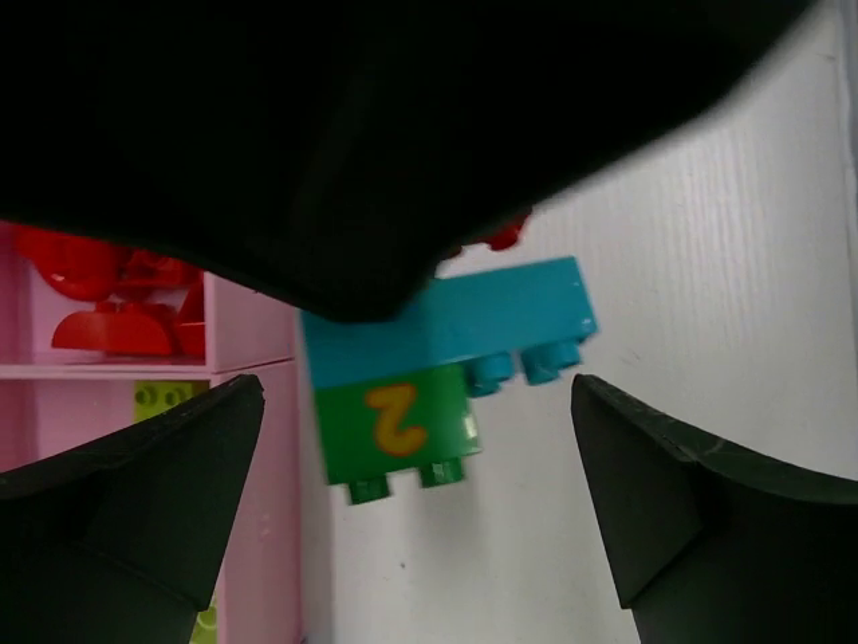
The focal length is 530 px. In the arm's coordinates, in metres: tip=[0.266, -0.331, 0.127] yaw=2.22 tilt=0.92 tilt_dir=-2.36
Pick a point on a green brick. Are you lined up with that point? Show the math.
Green brick: pixel (365, 450)
Spot straight below the gripper: (412, 386)
Offset right in the image ≈ 0.001 m
Offset up in the image ≈ -0.009 m
Image right, in the arm's axes = (cos(yaw), sin(yaw)) = (cos(2.22), sin(2.22)) = (-0.605, 0.797)
Image up, in the arm's axes = (-sin(yaw), cos(yaw)) = (-0.797, -0.605)
Move = offset right * image right + offset up * image up = 0.001 * (-0.605, 0.797) + (-0.009) * (-0.797, -0.605) = (0.007, 0.006) m
Goal = tip + move = (0.266, -0.331) + (0.007, 0.006) = (0.273, -0.325) m
Length of the move = sqrt(0.007^2 + 0.006^2) = 0.009 m
Lined up (within 0.02 m)? 0.009 < 0.02, so yes
